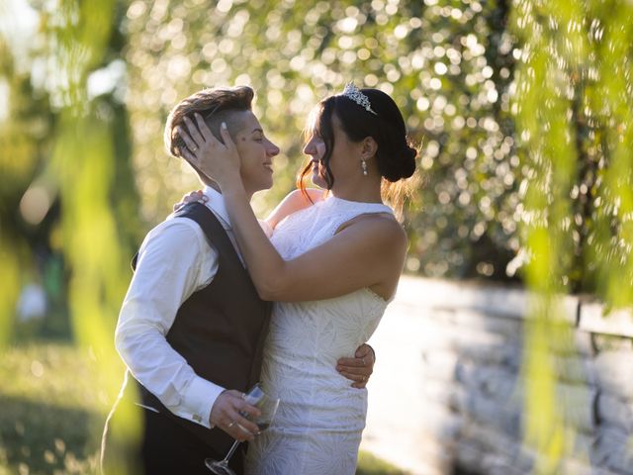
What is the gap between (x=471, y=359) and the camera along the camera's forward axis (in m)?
11.5

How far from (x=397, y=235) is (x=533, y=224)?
258cm

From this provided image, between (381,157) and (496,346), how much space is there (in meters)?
5.68

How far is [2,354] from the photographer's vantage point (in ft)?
6.90

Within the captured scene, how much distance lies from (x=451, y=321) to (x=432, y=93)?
237 centimetres

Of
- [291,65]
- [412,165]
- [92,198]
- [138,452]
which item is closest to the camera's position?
[92,198]

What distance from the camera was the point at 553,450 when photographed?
2234 mm

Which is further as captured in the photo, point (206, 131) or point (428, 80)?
point (428, 80)

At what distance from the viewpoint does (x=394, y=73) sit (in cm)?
1046

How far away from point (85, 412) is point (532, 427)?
13.2 meters

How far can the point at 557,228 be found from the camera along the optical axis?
8.26 ft

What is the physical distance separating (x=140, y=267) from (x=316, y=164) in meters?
1.05

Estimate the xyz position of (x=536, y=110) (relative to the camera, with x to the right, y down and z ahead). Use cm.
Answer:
(28, -16, 255)

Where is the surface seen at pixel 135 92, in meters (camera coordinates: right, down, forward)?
(-0.93, -0.74, 10.08)

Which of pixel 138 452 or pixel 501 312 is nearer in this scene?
pixel 138 452

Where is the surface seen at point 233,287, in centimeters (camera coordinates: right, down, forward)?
(-19, 11, 451)

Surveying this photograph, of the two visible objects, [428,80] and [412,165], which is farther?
[428,80]

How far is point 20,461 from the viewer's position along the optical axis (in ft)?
37.9

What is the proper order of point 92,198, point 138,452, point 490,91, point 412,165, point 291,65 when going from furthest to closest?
1. point 291,65
2. point 490,91
3. point 412,165
4. point 138,452
5. point 92,198

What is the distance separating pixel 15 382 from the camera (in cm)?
1750

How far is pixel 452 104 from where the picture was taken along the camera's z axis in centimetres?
995

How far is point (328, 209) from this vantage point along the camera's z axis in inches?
206

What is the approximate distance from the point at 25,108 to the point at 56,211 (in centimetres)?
23
